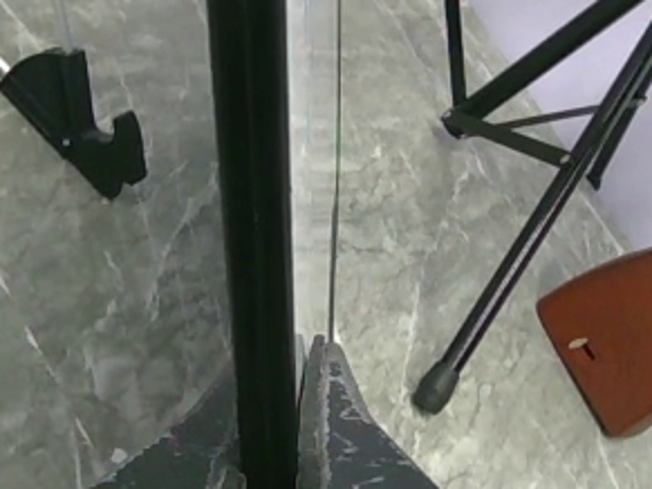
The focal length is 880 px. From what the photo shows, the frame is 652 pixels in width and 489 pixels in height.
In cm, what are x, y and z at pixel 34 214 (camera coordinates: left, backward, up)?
(12.3, -37.1, 1.3)

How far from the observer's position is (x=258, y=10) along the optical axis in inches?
2.60

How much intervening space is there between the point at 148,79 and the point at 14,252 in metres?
0.149

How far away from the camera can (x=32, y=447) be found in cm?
31.5

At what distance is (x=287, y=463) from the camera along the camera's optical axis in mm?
91

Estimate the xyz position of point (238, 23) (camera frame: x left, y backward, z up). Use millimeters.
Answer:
(7, -67, 17)

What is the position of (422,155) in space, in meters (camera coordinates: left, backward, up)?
(-0.068, -0.622, 0.062)

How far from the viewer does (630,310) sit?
57.3 centimetres

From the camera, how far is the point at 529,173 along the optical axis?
0.727 meters

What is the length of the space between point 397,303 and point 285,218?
438 mm

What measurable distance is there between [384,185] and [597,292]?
0.162 metres

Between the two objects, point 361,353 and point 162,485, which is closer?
point 162,485

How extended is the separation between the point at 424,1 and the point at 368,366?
0.423 metres

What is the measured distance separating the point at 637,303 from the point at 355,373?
223mm

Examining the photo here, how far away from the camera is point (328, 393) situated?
11.9 cm

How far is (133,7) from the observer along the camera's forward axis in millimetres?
490

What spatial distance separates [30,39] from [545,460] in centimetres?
37.2

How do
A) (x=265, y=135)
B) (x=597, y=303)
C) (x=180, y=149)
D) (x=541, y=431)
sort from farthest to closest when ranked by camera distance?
1. (x=597, y=303)
2. (x=541, y=431)
3. (x=180, y=149)
4. (x=265, y=135)

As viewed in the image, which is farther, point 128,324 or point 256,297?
point 128,324

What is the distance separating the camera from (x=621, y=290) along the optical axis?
22.66 inches

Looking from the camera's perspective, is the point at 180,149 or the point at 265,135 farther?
the point at 180,149

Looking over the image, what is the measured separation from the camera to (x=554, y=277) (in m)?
0.664

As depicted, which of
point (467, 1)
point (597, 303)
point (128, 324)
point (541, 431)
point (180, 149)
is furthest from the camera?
point (467, 1)
